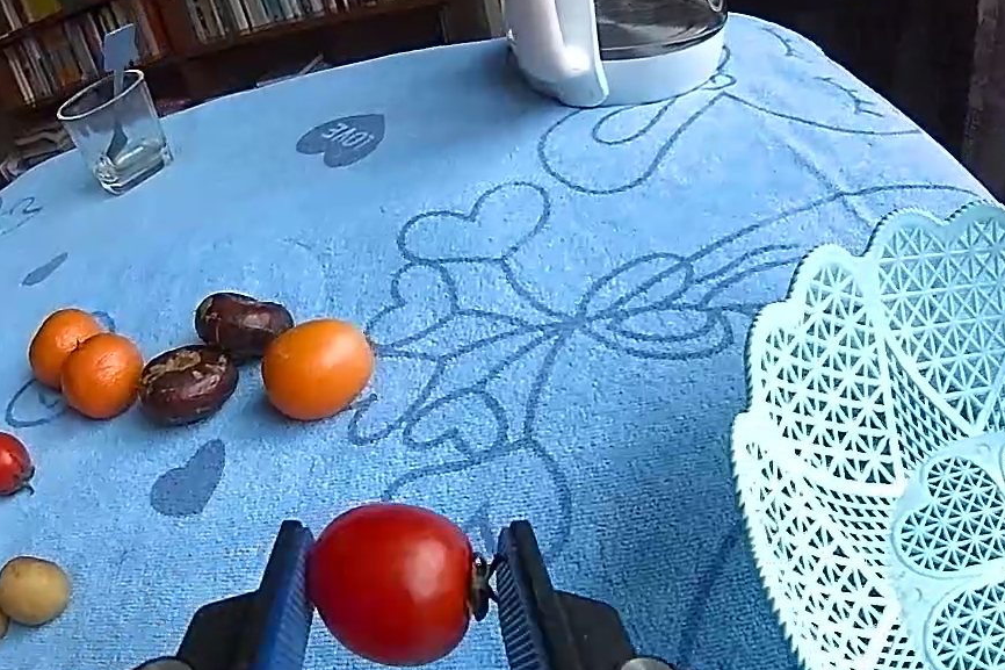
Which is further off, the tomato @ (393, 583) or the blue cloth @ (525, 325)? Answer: The farther one is the blue cloth.
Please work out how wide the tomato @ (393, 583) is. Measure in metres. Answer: The tomato @ (393, 583): about 0.029 m.
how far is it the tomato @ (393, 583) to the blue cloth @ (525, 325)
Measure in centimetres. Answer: It's about 18.2 cm.
